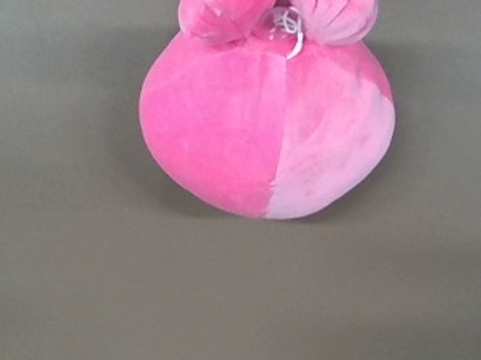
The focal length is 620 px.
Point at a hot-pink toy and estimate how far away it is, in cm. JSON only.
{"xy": [269, 112], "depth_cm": 38.5}
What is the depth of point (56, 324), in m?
0.567
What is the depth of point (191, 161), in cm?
43.1
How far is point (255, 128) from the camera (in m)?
0.393
